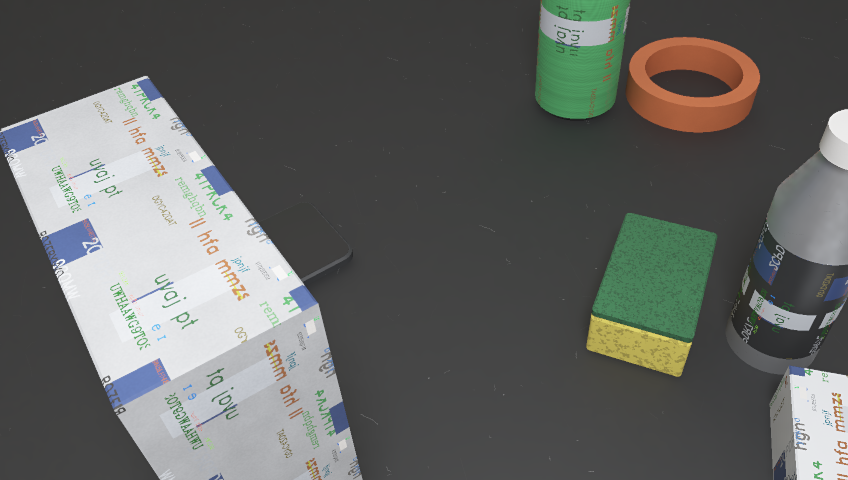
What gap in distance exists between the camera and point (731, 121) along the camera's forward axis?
0.584 metres

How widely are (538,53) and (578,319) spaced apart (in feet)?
0.765

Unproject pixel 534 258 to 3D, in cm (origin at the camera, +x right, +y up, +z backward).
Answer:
(7.4, -1.2, -50.3)

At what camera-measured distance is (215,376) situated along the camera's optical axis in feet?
0.691

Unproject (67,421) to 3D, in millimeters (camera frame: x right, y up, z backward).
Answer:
(-208, -106, -435)

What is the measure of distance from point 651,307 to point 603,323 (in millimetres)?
28

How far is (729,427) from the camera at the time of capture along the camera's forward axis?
1.336 feet

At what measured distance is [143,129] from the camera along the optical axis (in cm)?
28.1

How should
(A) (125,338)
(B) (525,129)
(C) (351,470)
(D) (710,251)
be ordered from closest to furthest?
(A) (125,338)
(C) (351,470)
(D) (710,251)
(B) (525,129)

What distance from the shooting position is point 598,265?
49.5 centimetres

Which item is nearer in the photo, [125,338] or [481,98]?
[125,338]

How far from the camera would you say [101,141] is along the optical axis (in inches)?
10.92

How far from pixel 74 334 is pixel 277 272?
316mm

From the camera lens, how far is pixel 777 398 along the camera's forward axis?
15.77 inches

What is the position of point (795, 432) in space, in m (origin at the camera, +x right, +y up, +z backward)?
(0.180, -0.093, -0.361)

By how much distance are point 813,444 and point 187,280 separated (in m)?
0.301

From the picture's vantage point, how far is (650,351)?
42.4 cm

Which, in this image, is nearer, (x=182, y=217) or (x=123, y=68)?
(x=182, y=217)

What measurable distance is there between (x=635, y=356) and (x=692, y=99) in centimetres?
24.2

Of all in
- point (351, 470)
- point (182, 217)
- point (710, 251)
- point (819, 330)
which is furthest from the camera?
point (710, 251)

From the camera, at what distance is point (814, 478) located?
344mm

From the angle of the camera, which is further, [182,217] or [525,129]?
[525,129]

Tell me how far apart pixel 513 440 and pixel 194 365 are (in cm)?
24.6
